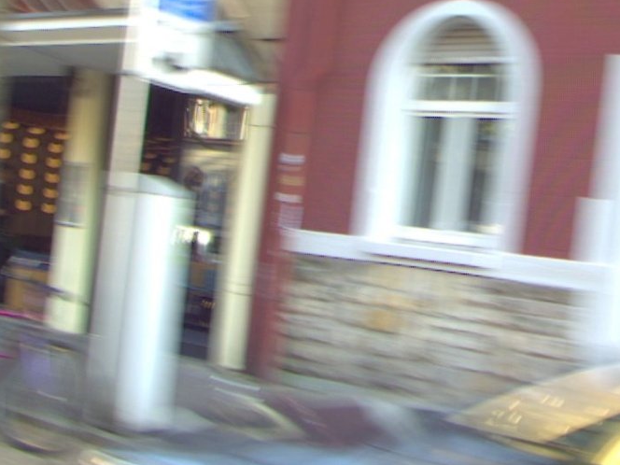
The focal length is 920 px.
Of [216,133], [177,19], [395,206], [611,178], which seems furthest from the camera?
[216,133]

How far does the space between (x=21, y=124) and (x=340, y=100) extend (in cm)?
694

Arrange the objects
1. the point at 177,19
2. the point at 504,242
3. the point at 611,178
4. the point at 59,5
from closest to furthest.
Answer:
the point at 177,19 < the point at 611,178 < the point at 504,242 < the point at 59,5

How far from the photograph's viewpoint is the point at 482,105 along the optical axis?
26.4 ft

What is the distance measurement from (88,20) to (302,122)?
2.24 m

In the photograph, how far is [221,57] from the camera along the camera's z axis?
8929mm

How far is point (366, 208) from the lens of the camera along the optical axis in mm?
8451

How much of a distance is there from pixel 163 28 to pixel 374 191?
2.69 meters

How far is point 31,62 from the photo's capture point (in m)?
10.9

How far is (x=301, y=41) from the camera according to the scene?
9.11 m

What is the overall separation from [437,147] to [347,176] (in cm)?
100

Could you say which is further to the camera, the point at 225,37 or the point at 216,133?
the point at 216,133

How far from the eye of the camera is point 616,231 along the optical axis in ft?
23.0

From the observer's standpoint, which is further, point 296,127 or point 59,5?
point 59,5

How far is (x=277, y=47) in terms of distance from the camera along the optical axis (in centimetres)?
927

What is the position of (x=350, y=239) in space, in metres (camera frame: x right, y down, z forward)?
(0.40, 0.06, 8.52)

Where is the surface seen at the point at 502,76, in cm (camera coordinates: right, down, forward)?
(170, -132, 799)

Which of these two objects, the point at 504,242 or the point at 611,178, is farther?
the point at 504,242

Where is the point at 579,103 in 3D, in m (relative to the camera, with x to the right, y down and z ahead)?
(2.17, -1.00, 7.25)

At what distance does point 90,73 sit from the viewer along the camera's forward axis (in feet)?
36.0

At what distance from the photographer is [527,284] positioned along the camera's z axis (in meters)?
7.38

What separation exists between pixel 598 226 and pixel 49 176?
11113 millimetres

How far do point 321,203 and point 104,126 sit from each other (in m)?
3.41
